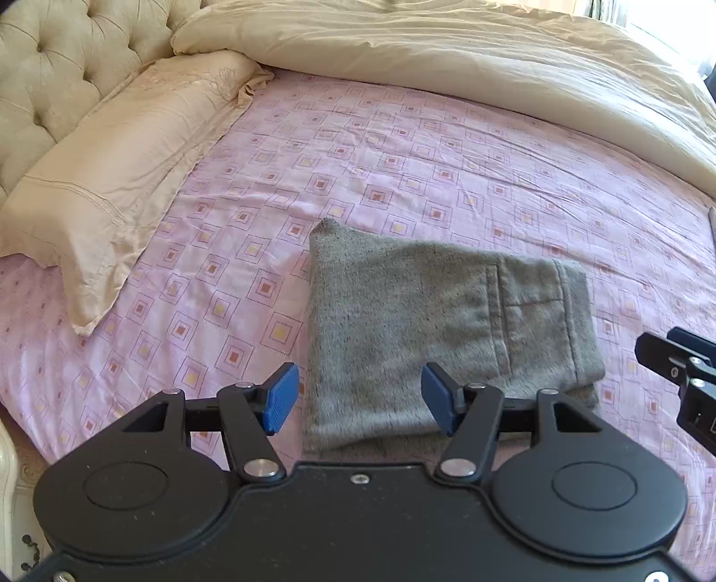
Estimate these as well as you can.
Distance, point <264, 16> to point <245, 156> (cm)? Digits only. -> 43.3
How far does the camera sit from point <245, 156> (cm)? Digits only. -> 49.3
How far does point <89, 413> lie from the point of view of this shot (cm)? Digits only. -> 29.2
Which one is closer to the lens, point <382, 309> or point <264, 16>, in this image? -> point <382, 309>
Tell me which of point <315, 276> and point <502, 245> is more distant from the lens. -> point <502, 245>
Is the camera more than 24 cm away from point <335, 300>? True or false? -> true
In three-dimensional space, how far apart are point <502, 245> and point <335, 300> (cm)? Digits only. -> 22.1
